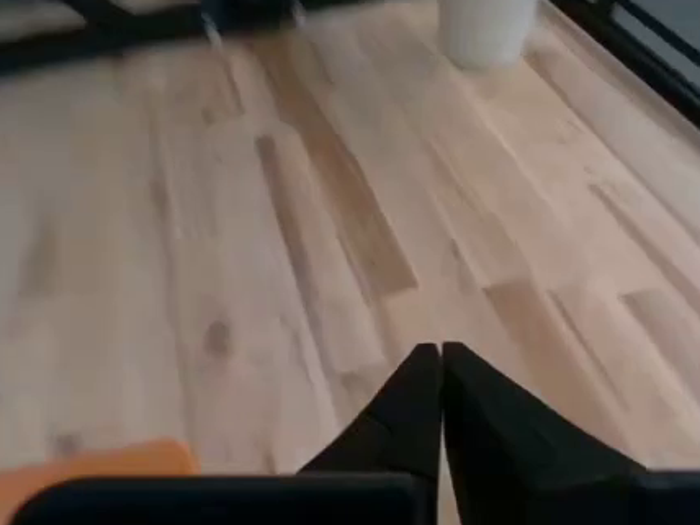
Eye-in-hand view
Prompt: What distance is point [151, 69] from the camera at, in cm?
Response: 62.2 cm.

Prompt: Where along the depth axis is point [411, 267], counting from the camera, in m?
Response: 0.410 m.

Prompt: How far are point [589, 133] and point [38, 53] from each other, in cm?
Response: 60.8 cm.

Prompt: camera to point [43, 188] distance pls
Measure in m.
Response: 0.509 m.

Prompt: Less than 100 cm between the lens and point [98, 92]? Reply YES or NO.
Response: YES.

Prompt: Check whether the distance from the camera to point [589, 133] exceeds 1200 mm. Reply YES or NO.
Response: NO.

